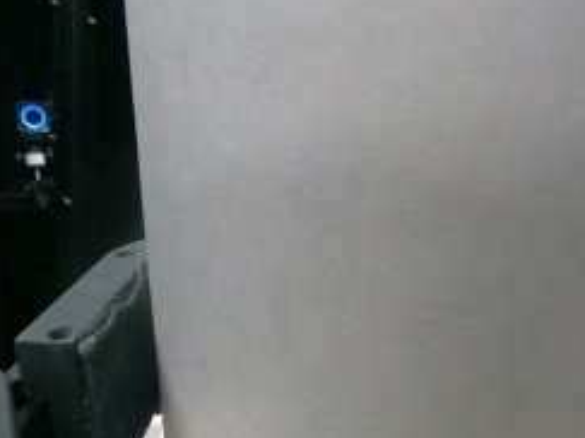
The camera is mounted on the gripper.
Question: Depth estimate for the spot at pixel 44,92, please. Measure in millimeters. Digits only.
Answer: 1429

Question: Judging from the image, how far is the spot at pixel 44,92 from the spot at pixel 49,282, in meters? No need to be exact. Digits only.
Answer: 0.50

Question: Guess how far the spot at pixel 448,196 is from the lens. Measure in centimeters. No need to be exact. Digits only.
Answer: 5

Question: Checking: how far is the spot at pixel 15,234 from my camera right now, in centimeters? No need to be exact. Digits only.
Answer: 134

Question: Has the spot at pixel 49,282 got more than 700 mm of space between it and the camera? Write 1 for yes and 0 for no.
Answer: 1

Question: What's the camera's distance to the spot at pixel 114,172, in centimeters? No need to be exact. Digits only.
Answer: 148

